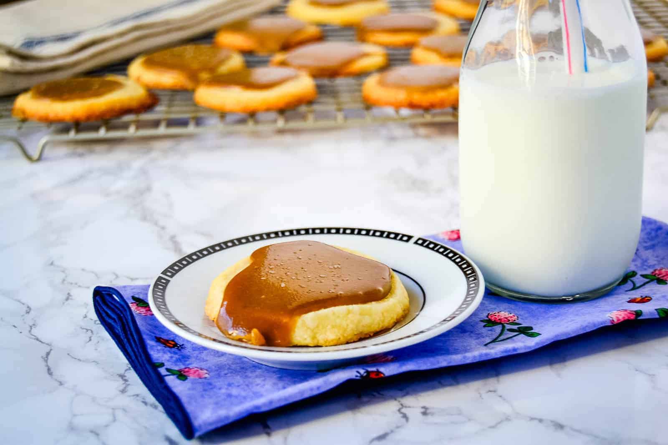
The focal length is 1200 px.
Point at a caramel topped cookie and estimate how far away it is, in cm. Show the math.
Location: (304, 296)
Edges: (206, 300), (407, 294)
Apparent span = sqrt((407 - 206)^2 + (300 - 294)^2) = 201 px
Physical span: about 7.5 cm
Depth = focal length * physical span / apparent span = 1200 * 7.5 / 201 = 44.8 cm
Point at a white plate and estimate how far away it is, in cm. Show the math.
Location: (399, 251)
Edges: (148, 300), (482, 286)
Apparent span = sqrt((482 - 148)^2 + (300 - 286)^2) = 334 px
Physical span: about 13.2 cm
Depth = focal length * physical span / apparent span = 1200 * 13.2 / 334 = 47.4 cm
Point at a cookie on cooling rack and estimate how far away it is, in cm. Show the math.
Location: (83, 100)
Edges: (13, 106), (153, 94)
Apparent span = sqrt((153 - 13)^2 + (106 - 94)^2) = 141 px
Physical span: about 9.1 cm
Depth = focal length * physical span / apparent span = 1200 * 9.1 / 141 = 77.4 cm
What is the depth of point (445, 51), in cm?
86.7
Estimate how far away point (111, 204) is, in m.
0.690
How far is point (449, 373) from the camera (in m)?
0.464
